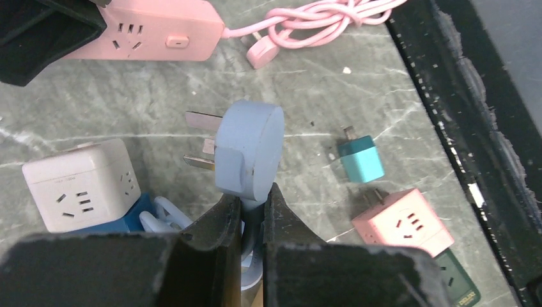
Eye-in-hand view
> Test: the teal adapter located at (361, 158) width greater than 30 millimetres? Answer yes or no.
yes
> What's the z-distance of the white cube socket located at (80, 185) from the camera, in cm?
about 19.8 centimetres
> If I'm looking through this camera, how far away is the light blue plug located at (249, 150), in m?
about 0.093 metres
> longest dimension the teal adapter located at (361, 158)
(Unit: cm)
about 6.5 centimetres
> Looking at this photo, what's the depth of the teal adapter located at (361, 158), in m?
about 0.278 metres
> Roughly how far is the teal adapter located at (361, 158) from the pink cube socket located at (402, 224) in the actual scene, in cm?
about 7.2 centimetres
